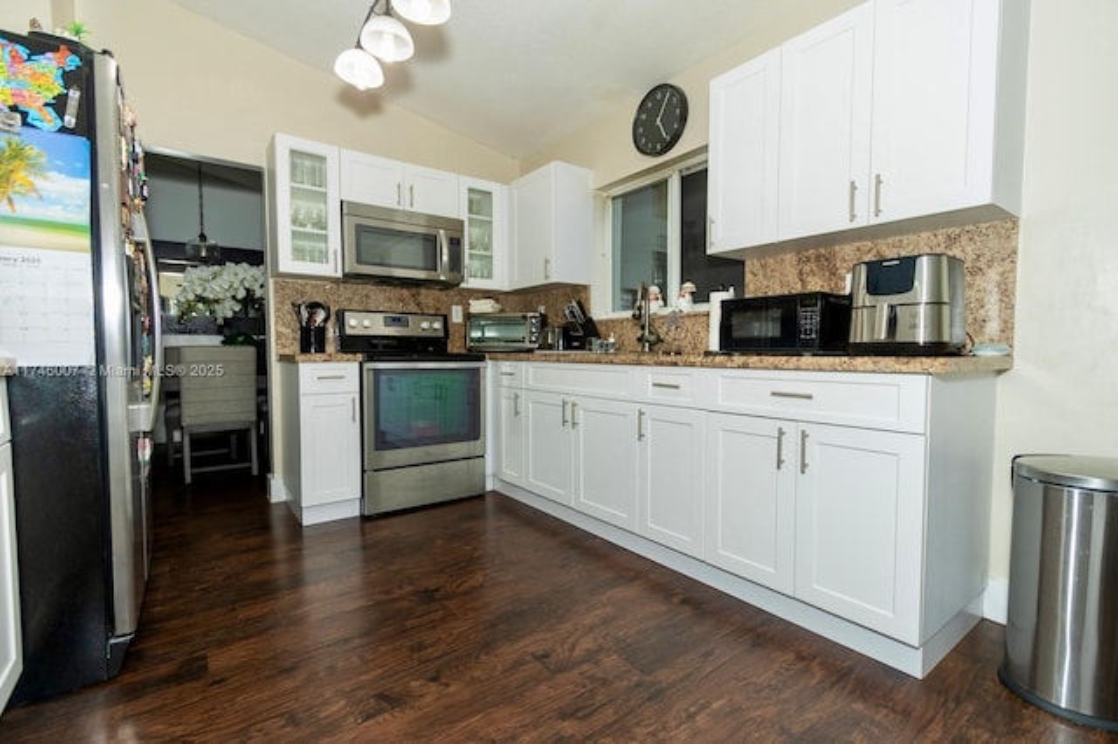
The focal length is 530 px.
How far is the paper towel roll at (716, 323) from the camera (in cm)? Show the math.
Endpoints: (722, 290), (714, 352)
Real span ≈ 30.7 cm
Span in the image = √((722 - 714)² + (352 - 290)²) = 63 px
Depth = focal length · real span / span in the image = 530 · 30.7 / 63 = 258.3 cm
